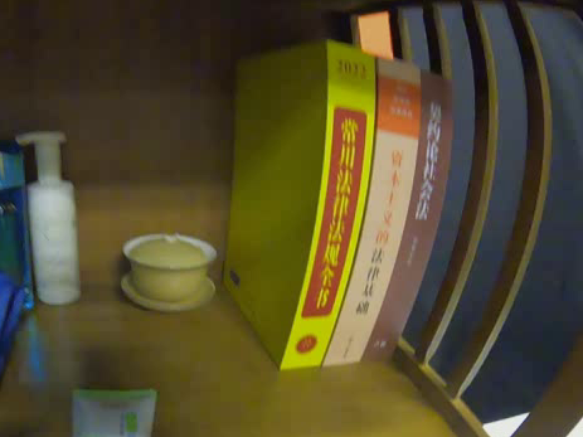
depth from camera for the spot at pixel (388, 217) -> 309 millimeters.
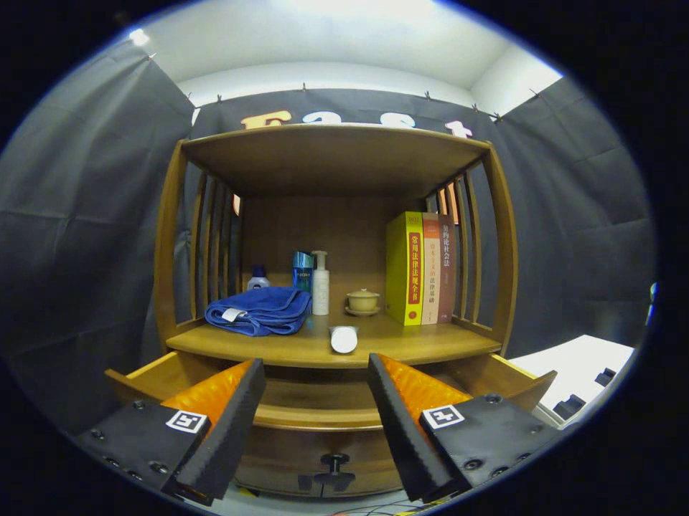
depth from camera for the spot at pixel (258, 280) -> 607 millimeters.
